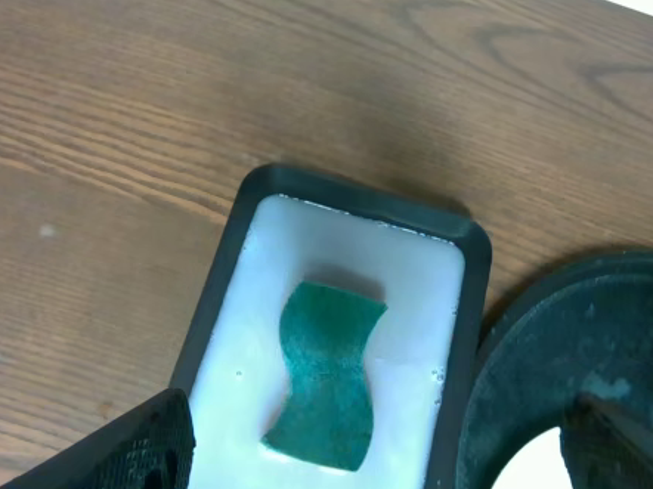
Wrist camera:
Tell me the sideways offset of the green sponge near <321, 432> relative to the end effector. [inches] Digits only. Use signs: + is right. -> -1.4
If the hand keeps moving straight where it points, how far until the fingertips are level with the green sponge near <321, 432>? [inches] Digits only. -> 6.0
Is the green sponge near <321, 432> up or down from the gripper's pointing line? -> down
